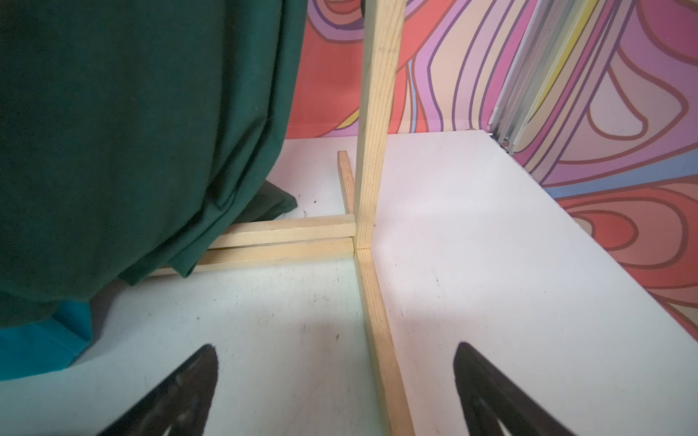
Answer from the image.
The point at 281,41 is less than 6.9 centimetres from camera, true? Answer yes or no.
no
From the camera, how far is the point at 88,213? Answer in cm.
10.0 centimetres
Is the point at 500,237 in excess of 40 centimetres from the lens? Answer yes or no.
no
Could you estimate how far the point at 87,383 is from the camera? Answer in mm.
160 millimetres
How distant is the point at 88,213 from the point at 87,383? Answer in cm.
13.5 centimetres
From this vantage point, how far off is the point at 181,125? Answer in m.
0.122 metres
